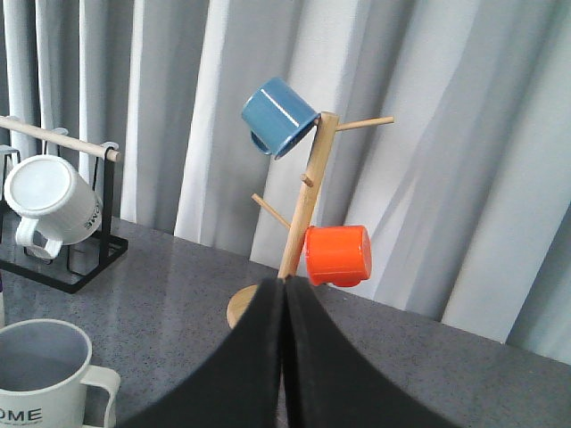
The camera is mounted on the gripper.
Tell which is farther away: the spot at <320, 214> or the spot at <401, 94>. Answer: spot at <320, 214>
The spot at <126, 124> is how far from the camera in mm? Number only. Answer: 707
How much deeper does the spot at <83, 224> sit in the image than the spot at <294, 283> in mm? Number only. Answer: 434
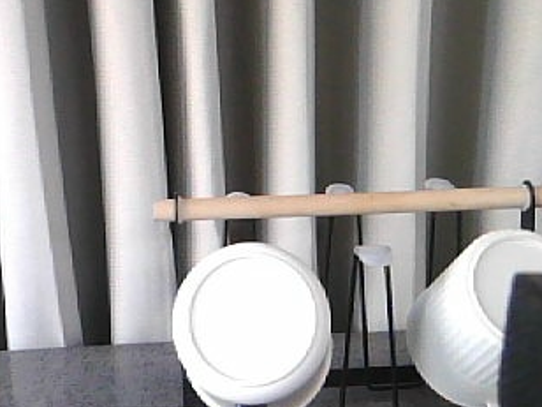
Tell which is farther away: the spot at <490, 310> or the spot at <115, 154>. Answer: spot at <115, 154>
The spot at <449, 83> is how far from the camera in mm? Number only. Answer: 672
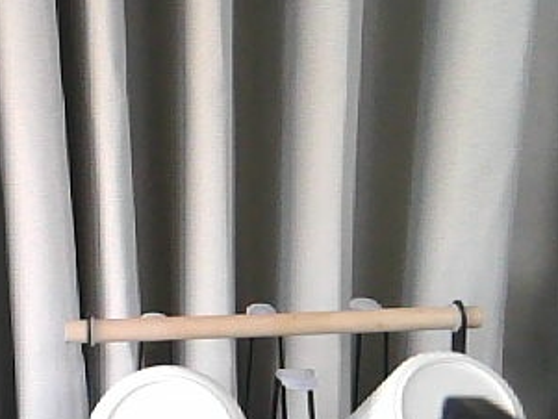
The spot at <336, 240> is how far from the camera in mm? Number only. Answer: 653
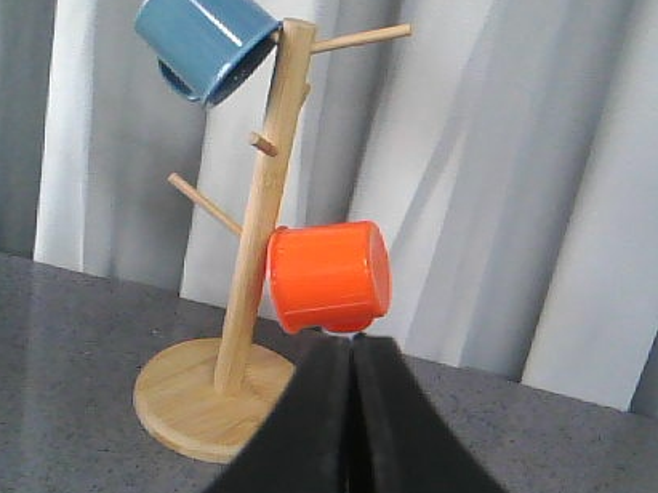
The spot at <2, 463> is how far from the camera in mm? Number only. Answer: 508
